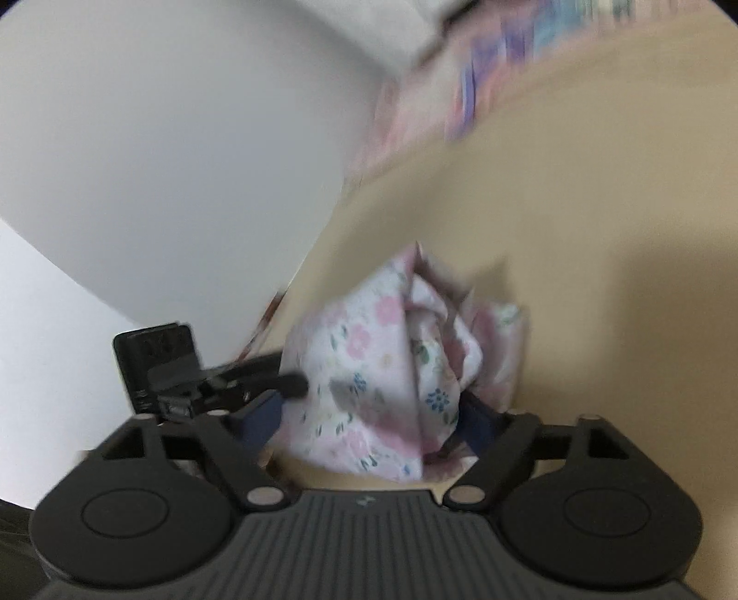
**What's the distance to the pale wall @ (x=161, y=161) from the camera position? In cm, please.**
Depth: 50.3cm.

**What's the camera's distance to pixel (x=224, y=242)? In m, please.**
Close to 0.570m.

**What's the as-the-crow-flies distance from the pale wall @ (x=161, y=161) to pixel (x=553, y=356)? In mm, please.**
It comes to 656mm.

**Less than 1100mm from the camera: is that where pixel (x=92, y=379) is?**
yes

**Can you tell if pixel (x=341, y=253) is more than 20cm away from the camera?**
yes

